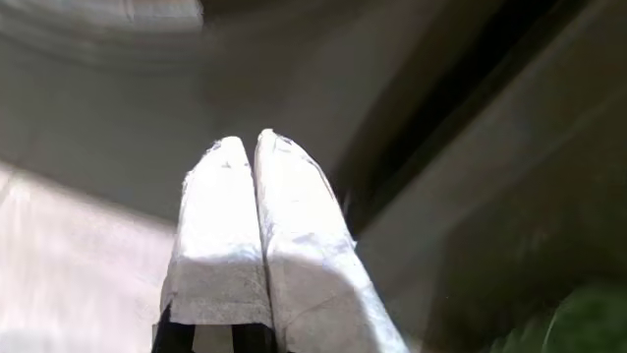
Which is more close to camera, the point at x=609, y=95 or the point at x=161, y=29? The point at x=609, y=95.
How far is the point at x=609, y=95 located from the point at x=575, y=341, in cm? Approx. 30.2 cm.
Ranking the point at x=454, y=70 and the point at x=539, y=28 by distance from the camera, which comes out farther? The point at x=454, y=70.
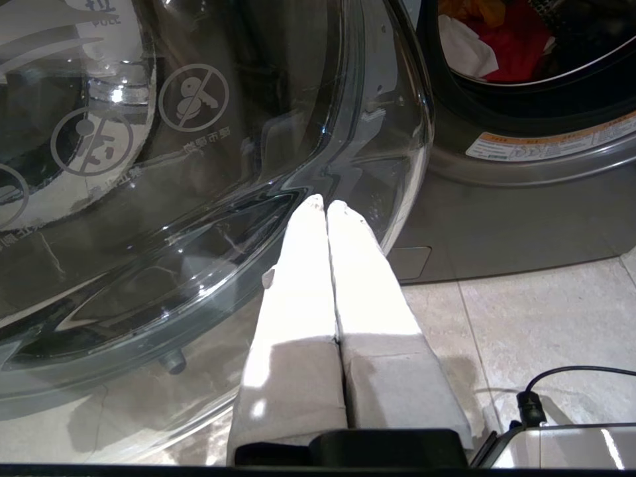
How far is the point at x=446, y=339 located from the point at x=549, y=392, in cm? Approx. 18.1 cm.
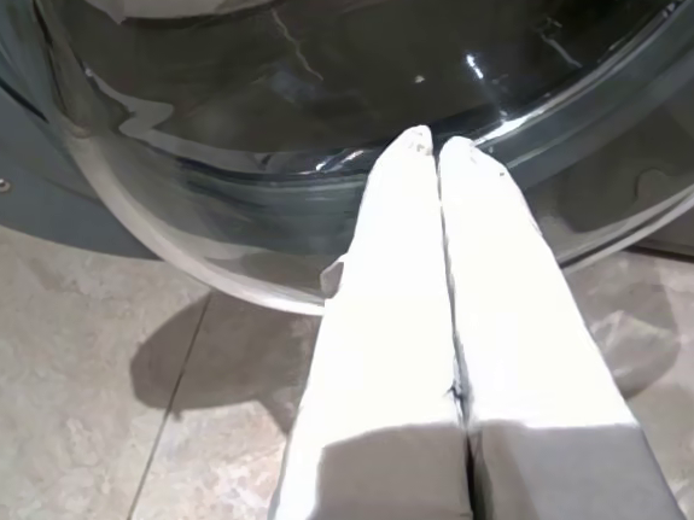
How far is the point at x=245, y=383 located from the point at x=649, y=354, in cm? Approx. 40.8 cm.
